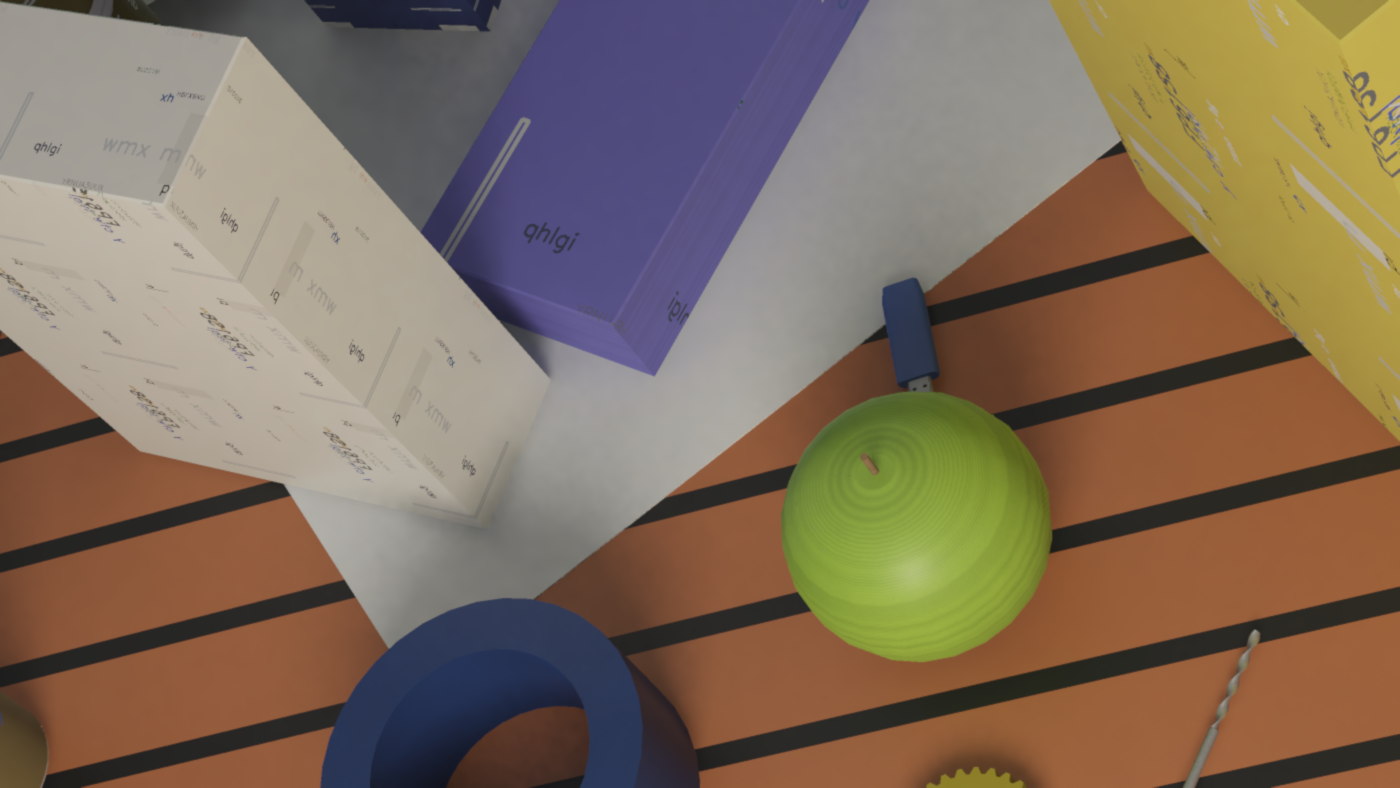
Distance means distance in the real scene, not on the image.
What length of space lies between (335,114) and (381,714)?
0.938 feet

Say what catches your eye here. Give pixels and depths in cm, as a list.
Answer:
- plug [910,335]: 110.5 cm
- box [239,275]: 99.7 cm

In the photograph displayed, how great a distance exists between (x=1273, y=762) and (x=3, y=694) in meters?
0.45

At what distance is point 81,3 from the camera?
1165 mm

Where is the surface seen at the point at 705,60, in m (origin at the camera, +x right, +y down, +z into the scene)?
(0.002, -0.116, 1.151)

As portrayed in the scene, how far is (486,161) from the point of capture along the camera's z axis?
3.828 feet

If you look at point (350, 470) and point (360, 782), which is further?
point (350, 470)

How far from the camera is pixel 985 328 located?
1103 mm

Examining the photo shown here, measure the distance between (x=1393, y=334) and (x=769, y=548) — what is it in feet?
0.84

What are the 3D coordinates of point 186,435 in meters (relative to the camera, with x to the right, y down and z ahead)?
(-0.181, 0.015, 1.172)

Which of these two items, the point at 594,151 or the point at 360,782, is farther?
the point at 594,151

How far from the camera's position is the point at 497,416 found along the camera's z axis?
1.13 meters

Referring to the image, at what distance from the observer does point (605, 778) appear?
1.02m

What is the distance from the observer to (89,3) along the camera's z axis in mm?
1169

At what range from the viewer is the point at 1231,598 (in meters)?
1.02

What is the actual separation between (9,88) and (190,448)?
213 mm

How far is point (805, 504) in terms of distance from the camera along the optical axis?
1.01m

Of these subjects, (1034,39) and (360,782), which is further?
(1034,39)
